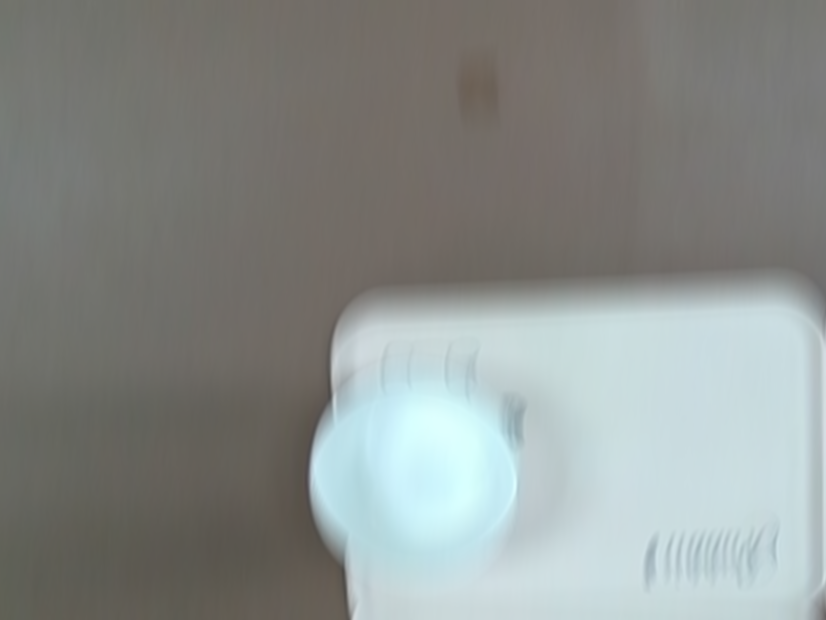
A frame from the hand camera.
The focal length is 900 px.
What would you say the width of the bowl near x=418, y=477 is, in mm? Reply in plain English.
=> The bowl near x=418, y=477: about 120 millimetres.
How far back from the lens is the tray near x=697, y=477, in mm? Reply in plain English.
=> Somewhere near 569 millimetres.
